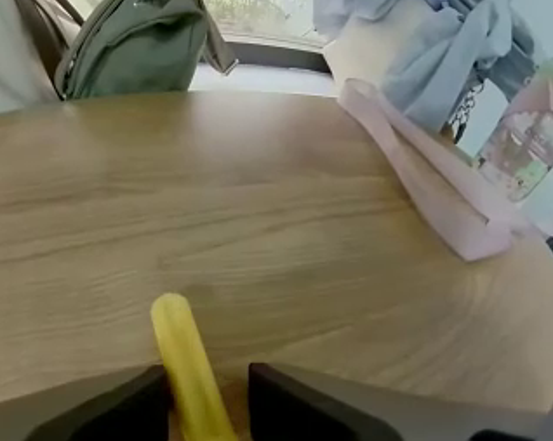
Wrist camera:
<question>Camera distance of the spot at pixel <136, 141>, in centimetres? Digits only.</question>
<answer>19.0</answer>
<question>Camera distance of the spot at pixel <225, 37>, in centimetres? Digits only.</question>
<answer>55.4</answer>
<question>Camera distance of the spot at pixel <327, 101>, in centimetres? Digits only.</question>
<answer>34.3</answer>
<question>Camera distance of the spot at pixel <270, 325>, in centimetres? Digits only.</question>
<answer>12.2</answer>
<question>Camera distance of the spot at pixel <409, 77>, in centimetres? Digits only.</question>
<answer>36.8</answer>
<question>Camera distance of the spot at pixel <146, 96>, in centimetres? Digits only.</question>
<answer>24.7</answer>
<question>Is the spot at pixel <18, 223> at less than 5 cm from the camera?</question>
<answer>No</answer>
